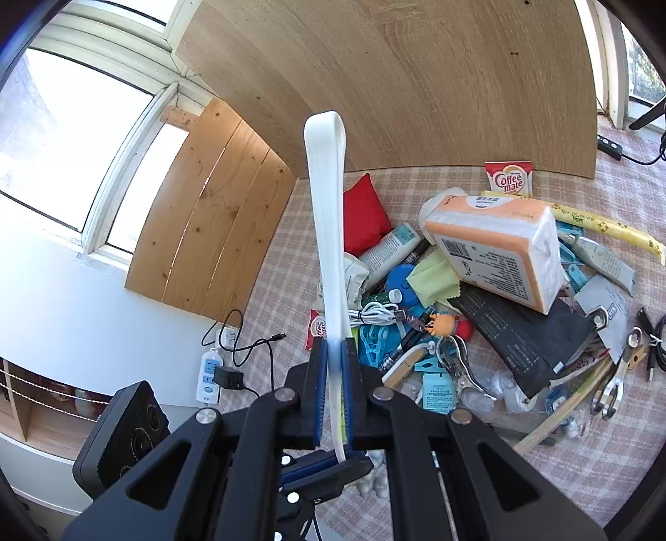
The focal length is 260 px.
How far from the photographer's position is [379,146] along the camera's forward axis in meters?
0.34

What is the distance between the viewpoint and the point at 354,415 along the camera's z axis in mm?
73

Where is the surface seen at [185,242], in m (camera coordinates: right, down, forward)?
(-0.293, -0.069, 0.443)

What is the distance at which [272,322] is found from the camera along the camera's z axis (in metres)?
0.45

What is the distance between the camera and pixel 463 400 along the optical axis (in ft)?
0.65

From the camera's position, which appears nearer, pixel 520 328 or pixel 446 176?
pixel 520 328

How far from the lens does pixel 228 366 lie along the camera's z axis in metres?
0.51

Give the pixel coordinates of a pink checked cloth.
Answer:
(562, 458)

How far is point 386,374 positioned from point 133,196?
57.7cm

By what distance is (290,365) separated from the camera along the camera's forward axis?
390mm

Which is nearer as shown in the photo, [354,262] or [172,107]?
[354,262]

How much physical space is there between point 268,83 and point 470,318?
0.41 meters

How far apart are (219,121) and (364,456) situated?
59.4cm

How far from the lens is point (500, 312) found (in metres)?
0.19

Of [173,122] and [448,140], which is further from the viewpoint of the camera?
[173,122]

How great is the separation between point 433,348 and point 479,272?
0.09 metres

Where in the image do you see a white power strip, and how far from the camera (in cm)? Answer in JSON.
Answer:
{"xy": [209, 375], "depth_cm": 49.0}

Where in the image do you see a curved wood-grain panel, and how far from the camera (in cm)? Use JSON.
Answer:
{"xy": [416, 83], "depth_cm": 21.2}

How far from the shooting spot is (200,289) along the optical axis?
472mm

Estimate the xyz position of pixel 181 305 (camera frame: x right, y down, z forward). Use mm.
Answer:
(-309, 58, 455)
